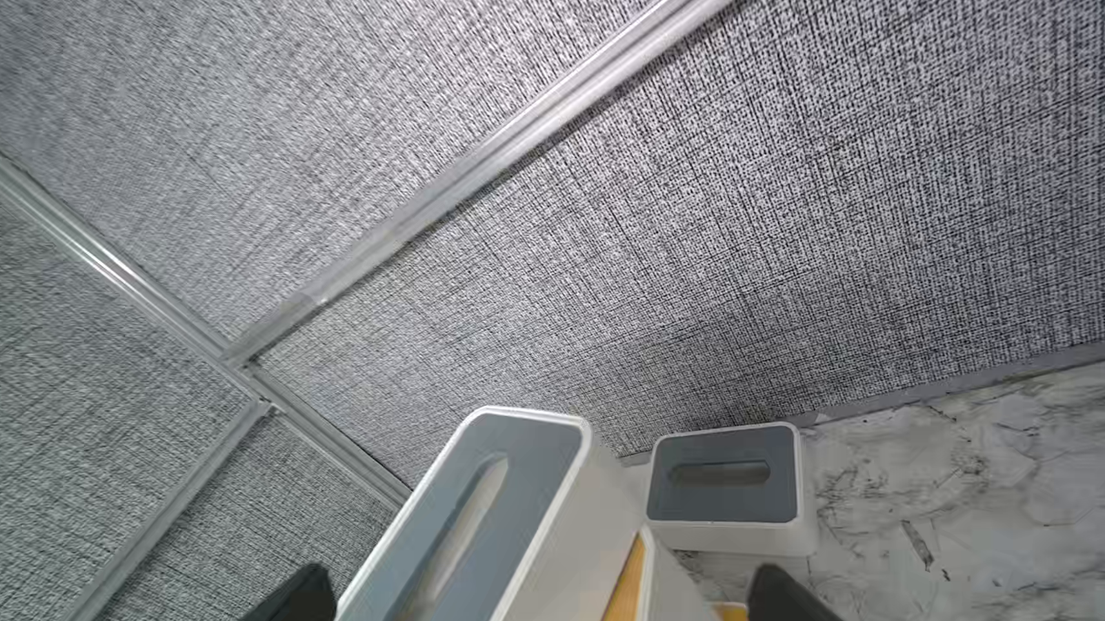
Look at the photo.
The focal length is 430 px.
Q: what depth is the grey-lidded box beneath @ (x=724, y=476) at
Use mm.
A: 519 millimeters
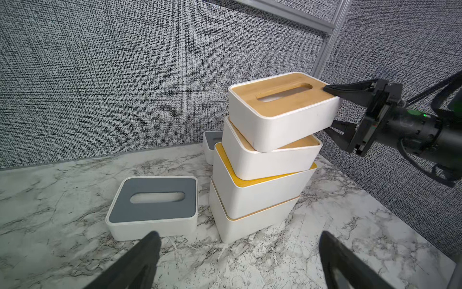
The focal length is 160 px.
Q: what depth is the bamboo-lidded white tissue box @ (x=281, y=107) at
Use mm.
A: 238 millimeters
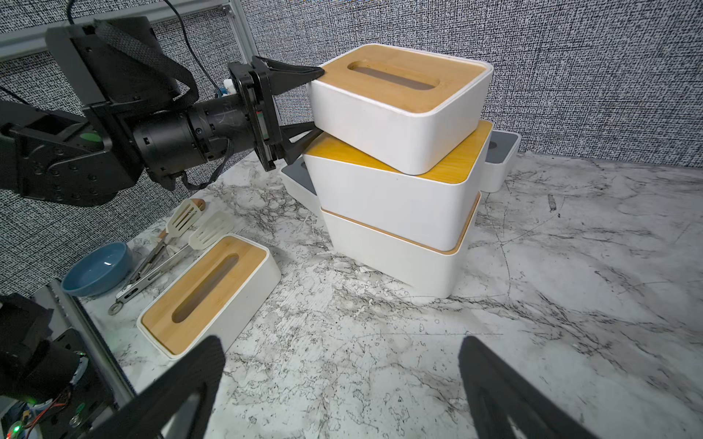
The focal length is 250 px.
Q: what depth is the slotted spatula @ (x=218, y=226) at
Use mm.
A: 583 millimeters
